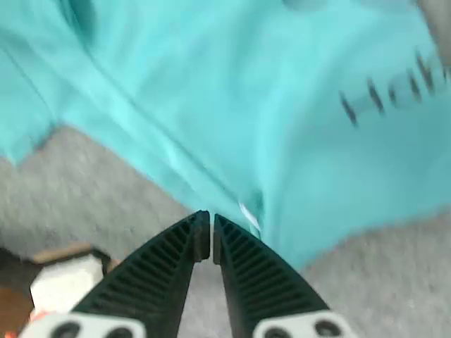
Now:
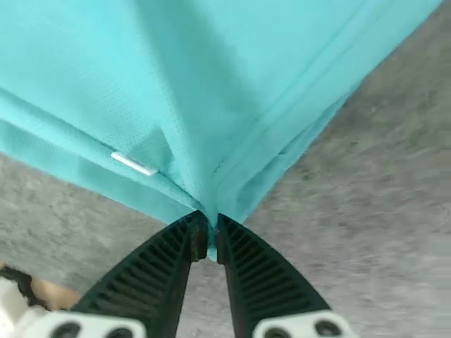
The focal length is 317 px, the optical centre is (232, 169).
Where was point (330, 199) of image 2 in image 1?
[362, 252]
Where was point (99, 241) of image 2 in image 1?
hidden
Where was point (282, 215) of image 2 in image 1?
[325, 256]
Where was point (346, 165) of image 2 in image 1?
[381, 234]
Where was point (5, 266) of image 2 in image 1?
[93, 248]
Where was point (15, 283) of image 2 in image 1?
[100, 263]
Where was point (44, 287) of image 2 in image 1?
hidden
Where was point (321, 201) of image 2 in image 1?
[355, 252]
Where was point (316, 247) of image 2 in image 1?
[339, 280]
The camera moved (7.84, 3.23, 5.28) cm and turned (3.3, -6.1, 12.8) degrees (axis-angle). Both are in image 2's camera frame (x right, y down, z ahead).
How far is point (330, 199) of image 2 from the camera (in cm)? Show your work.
Match in image 1: (362, 252)
Lens distortion: small
With the camera's turn undone = (362, 252) rotated by (-3.3, 6.1, -12.8) degrees = (424, 240)
Disparity in x = 424 - 330 = 94 px
Pixels from centre = 424 - 232 = 192 px
Depth = (focal length * move right - pixels from centre * move ahead) / disparity = (317 * 7.84 - 192 * 5.28) / 94 = (2485.28 - 1013.76) / 94 = 1471.52 / 94 = 15.7 cm
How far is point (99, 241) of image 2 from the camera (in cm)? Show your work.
Match in image 1: hidden, so can't triangulate
Depth by eye ≈ 18.0 cm
